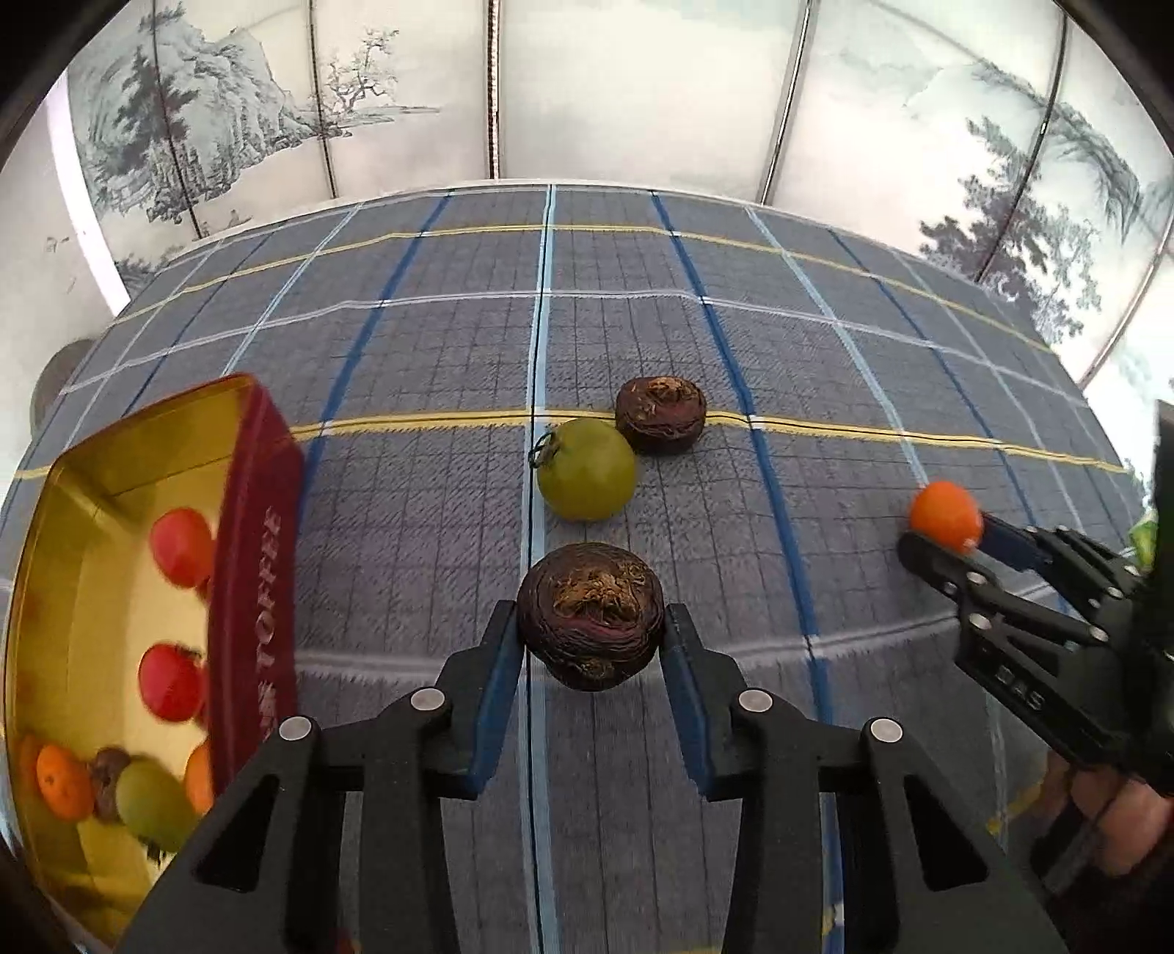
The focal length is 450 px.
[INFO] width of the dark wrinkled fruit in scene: 3.6 cm
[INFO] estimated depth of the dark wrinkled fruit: 10.3 cm
